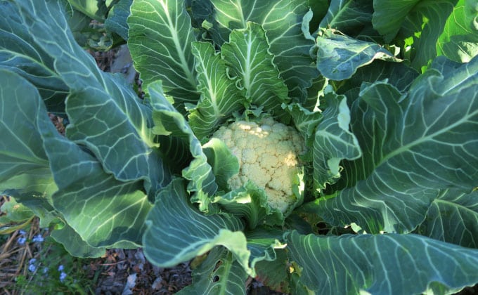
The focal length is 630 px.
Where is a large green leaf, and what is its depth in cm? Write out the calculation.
Position in the image: (93, 194)
Opposite edges: (37, 117), (137, 245)
Span in pixels = √((137 - 37)² + (245 - 117)²) = 162 px
True span ≈ 22.7 cm
Depth = focal length × true span / span in pixels = 630 × 22.7 / 162 = 88.3 cm
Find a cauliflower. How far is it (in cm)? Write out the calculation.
Position in the image: (266, 158)
Opposite edges: (238, 121), (296, 200)
Span in pixels = √((296 - 238)² + (200 - 121)²) = 98 px
True span ≈ 16.7 cm
Depth = focal length × true span / span in pixels = 630 × 16.7 / 98 = 107.4 cm
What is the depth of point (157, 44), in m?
1.070
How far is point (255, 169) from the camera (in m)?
1.065
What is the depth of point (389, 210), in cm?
92.6
